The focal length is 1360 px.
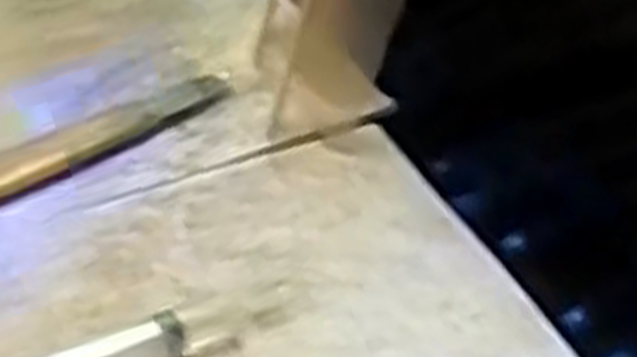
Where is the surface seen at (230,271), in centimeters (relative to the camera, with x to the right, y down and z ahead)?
(-4.1, 4.3, 63.3)

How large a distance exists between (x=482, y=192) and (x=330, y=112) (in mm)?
103

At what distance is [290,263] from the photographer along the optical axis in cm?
63.2

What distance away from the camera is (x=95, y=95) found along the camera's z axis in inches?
29.22

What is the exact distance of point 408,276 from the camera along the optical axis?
629 mm

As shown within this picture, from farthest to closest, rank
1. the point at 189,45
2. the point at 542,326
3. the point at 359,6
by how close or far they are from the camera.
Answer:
the point at 189,45 > the point at 359,6 > the point at 542,326

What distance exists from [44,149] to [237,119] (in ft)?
0.334

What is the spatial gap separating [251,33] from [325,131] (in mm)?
109

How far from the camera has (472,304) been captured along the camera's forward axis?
61.2 cm

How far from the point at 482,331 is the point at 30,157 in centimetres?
24.9

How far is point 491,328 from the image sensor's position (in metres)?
0.599

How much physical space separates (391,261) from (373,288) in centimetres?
1.7

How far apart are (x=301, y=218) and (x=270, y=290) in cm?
5.1

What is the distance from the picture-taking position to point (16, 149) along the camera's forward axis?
0.699 m

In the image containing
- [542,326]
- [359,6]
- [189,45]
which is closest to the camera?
[542,326]

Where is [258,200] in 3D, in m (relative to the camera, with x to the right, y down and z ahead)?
(-0.030, 0.011, 0.678)

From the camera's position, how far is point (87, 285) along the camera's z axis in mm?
626

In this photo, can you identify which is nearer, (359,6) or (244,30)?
(359,6)

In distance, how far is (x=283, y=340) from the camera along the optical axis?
0.609 metres

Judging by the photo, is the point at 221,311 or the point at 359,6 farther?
the point at 359,6

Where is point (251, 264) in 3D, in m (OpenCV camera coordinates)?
(-0.031, 0.040, 0.636)

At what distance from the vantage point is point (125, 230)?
0.662m

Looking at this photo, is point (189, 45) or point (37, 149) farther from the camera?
point (189, 45)
